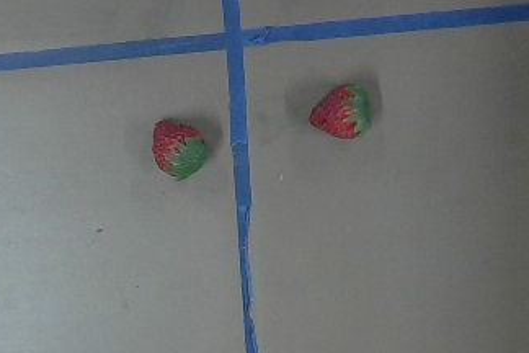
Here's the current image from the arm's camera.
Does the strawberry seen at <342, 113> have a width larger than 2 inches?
no
